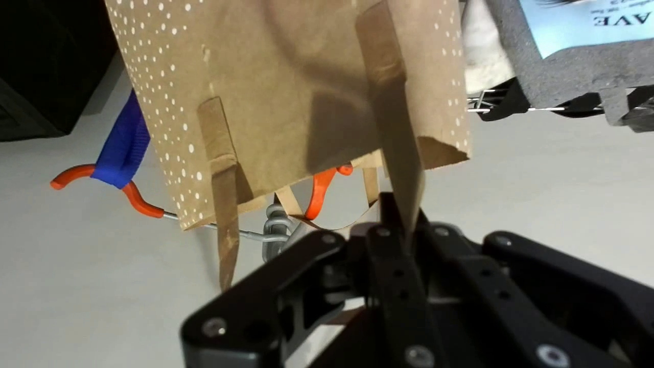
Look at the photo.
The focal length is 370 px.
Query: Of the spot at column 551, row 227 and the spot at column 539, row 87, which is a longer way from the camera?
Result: spot at column 551, row 227
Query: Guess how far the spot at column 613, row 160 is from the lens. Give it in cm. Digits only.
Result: 77
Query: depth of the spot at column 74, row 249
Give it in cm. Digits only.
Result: 92
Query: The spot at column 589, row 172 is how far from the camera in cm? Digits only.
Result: 77
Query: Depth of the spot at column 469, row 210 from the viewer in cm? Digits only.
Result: 77
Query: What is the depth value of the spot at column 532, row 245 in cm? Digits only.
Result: 12
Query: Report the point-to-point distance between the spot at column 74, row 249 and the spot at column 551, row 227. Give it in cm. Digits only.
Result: 108
